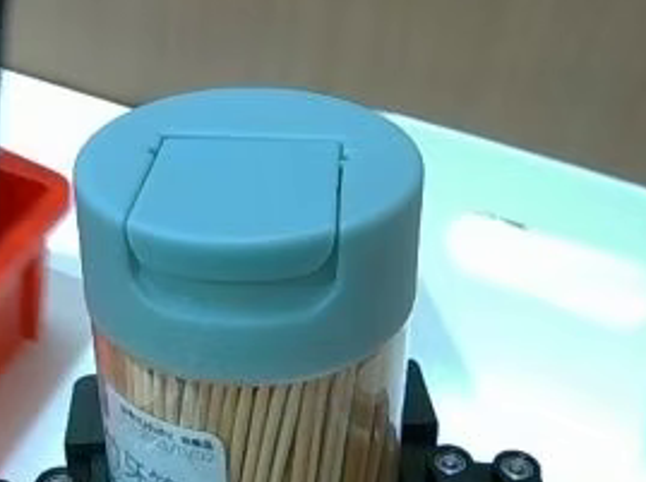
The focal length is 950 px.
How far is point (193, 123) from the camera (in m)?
0.128
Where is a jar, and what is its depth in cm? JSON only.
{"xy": [243, 214], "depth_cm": 10.6}
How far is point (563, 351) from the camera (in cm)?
36.6
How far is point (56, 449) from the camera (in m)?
0.351
